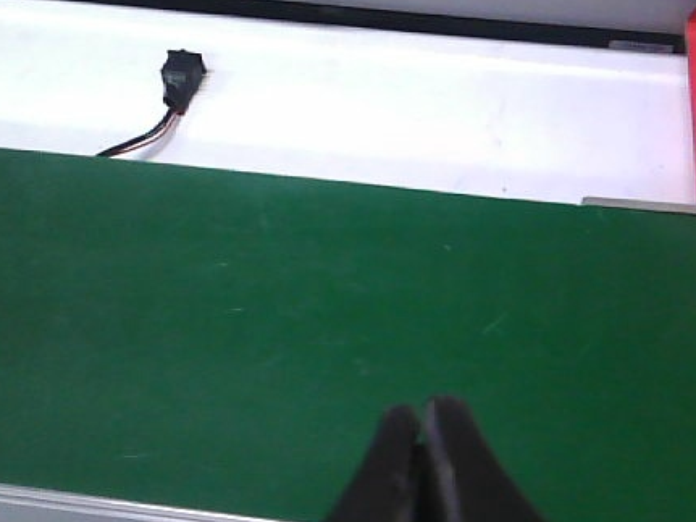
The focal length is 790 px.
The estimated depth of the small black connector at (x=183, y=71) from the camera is 19 in.
